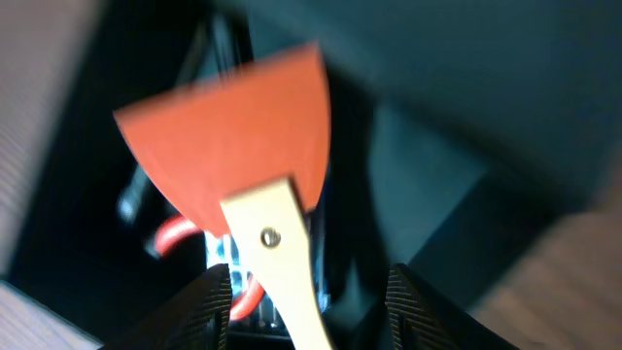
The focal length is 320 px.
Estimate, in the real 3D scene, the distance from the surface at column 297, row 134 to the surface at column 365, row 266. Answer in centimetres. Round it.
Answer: 12
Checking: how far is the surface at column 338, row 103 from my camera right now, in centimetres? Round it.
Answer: 20
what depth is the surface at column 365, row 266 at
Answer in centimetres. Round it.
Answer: 22
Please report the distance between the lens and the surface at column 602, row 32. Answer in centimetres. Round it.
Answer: 17
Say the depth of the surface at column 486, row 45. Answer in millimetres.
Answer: 181
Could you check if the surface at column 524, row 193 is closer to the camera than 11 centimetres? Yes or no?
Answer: No
